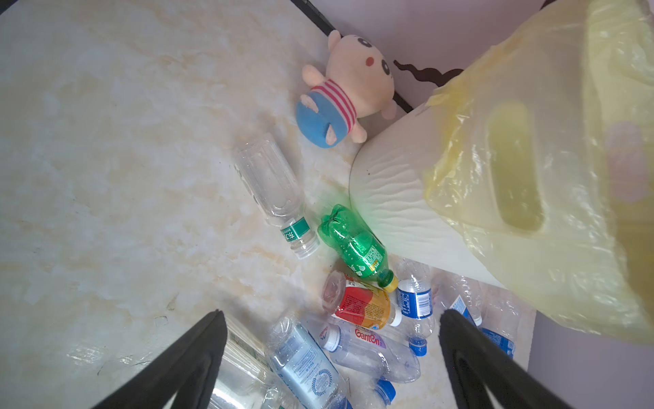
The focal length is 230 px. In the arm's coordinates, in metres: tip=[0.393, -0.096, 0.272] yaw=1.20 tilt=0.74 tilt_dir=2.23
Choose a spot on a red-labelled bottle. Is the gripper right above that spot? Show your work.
Red-labelled bottle: at (358, 306)
Where the gripper would land: (251, 259)
Offset right in the image ≈ 0.141 m
Offset up in the image ≈ -0.063 m
Image right, in the arm's axes = (cos(yaw), sin(yaw)) = (cos(1.20), sin(1.20)) = (0.362, 0.932)
Image up, in the arm's axes = (-sin(yaw), cos(yaw)) = (-0.932, 0.362)
Move = offset right * image right + offset up * image up = 0.141 * (0.362, 0.932) + (-0.063) * (-0.932, 0.362) = (0.110, 0.109) m
Target = tip + move = (0.393, -0.096) + (0.110, 0.109) = (0.503, 0.013) m
Length of the move = sqrt(0.110^2 + 0.109^2) = 0.155 m
Lined up (within 0.02 m)? 0.155 >= 0.02, so no
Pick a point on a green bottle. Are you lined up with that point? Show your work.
Green bottle: at (356, 244)
Where the gripper would land: (251, 259)
Offset right in the image ≈ 0.139 m
Offset up in the image ≈ 0.019 m
Image right, in the arm's axes = (cos(yaw), sin(yaw)) = (cos(1.20), sin(1.20)) = (0.362, 0.932)
Image up, in the arm's axes = (-sin(yaw), cos(yaw)) = (-0.932, 0.362)
Move = offset right * image right + offset up * image up = 0.139 * (0.362, 0.932) + 0.019 * (-0.932, 0.362) = (0.033, 0.136) m
Target = tip + move = (0.393, -0.096) + (0.033, 0.136) = (0.426, 0.040) m
Length of the move = sqrt(0.033^2 + 0.136^2) = 0.140 m
Lined up (within 0.02 m)? 0.140 >= 0.02, so no
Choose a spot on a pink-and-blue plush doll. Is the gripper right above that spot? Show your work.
Pink-and-blue plush doll: at (339, 92)
Where the gripper would land: (251, 259)
Offset right in the image ≈ 0.103 m
Offset up in the image ≈ 0.221 m
Image right, in the arm's axes = (cos(yaw), sin(yaw)) = (cos(1.20), sin(1.20)) = (0.362, 0.932)
Image up, in the arm's axes = (-sin(yaw), cos(yaw)) = (-0.932, 0.362)
Move = offset right * image right + offset up * image up = 0.103 * (0.362, 0.932) + 0.221 * (-0.932, 0.362) = (-0.169, 0.176) m
Target = tip + move = (0.393, -0.096) + (-0.169, 0.176) = (0.224, 0.080) m
Length of the move = sqrt((-0.169)^2 + 0.176^2) = 0.244 m
Lined up (within 0.02 m)? 0.244 >= 0.02, so no
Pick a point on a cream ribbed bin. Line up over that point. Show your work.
Cream ribbed bin: at (389, 198)
Where the gripper would land: (251, 259)
Offset right in the image ≈ 0.154 m
Offset up in the image ≈ 0.075 m
Image right, in the arm's axes = (cos(yaw), sin(yaw)) = (cos(1.20), sin(1.20)) = (0.362, 0.932)
Image up, in the arm's axes = (-sin(yaw), cos(yaw)) = (-0.932, 0.362)
Move = offset right * image right + offset up * image up = 0.154 * (0.362, 0.932) + 0.075 * (-0.932, 0.362) = (-0.014, 0.171) m
Target = tip + move = (0.393, -0.096) + (-0.014, 0.171) = (0.379, 0.075) m
Length of the move = sqrt((-0.014)^2 + 0.171^2) = 0.172 m
Lined up already (within 0.02 m)? 0.172 >= 0.02, so no
